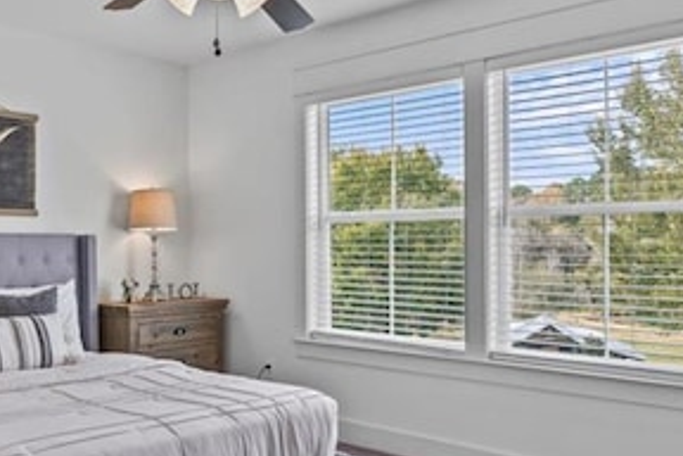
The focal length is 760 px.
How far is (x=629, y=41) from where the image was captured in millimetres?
3634

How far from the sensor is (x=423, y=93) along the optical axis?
4.37 m

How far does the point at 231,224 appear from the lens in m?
5.20

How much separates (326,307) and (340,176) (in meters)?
0.82

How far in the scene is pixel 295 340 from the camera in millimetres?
4840

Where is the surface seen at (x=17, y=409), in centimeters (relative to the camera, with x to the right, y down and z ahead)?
(-122, 68, 271)

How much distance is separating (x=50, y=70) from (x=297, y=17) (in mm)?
2270

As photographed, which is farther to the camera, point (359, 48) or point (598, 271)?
point (359, 48)

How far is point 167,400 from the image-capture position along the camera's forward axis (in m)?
2.97

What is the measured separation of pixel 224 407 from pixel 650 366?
6.36 feet

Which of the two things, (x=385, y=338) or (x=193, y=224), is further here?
(x=193, y=224)

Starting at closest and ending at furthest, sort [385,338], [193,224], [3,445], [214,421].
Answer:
1. [3,445]
2. [214,421]
3. [385,338]
4. [193,224]

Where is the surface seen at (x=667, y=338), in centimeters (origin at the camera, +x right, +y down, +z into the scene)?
(140, 49, 357)

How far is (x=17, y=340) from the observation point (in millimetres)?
3522

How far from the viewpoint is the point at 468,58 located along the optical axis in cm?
412

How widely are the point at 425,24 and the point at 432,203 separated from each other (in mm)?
974

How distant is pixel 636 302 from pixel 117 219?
3169 mm

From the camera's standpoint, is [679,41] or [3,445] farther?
[679,41]

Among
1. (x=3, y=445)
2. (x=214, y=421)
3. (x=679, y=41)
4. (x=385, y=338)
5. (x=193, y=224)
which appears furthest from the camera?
(x=193, y=224)

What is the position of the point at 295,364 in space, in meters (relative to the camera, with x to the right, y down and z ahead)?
(-0.31, 0.87, 4.85)

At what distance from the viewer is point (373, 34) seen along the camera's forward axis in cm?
451

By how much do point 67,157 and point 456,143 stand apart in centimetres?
240

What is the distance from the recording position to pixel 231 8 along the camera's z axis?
4.26 meters
